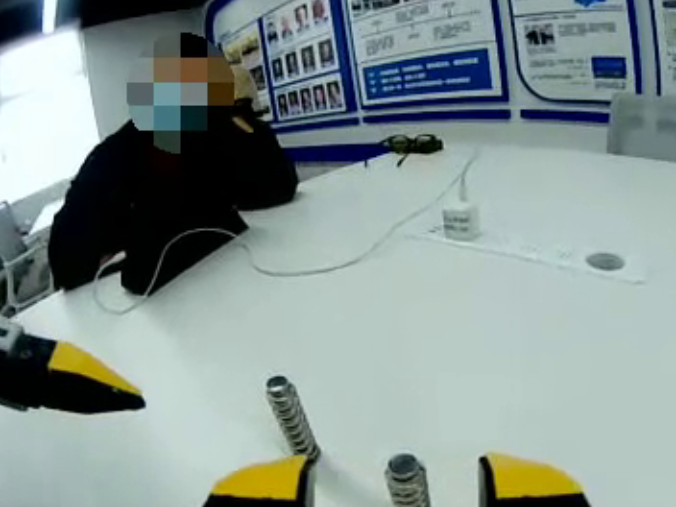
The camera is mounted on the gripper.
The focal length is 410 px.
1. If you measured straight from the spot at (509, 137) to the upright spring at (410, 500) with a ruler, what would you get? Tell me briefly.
234.6 centimeters or so.
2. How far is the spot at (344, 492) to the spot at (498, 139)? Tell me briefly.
That's roughly 235.3 centimeters.
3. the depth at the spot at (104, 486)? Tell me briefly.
Roughly 20.4 centimeters.
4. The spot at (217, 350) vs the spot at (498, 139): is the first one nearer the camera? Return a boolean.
True
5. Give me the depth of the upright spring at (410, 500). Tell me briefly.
Somewhere near 13.6 centimeters.
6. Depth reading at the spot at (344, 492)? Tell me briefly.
Around 18.5 centimeters.
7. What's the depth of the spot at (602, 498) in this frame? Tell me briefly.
Looks like 13.6 centimeters.
